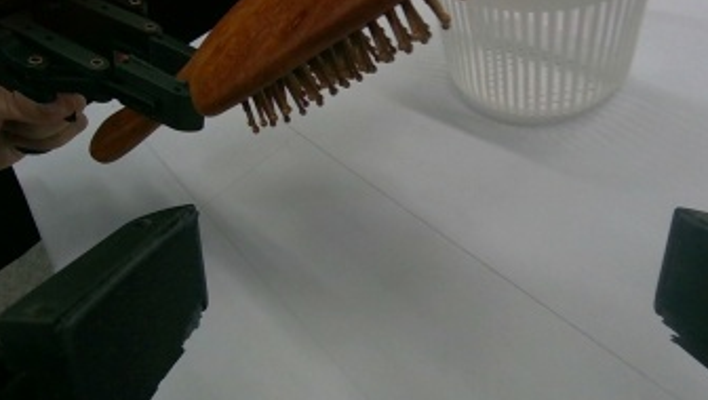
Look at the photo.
Q1. depth from camera for the basket located at <540, 32>
(in inches) No need to be exact.
A1. Depth: 10in.

Q2. What distance is pixel <401, 110> from the camera at (inches)? No need to be exact.
A2. Approximately 14in.

Q3. Tell me the distance from the viewpoint to pixel <53, 87>. (in inches) No need to be exact.
A3. It's about 8in away.

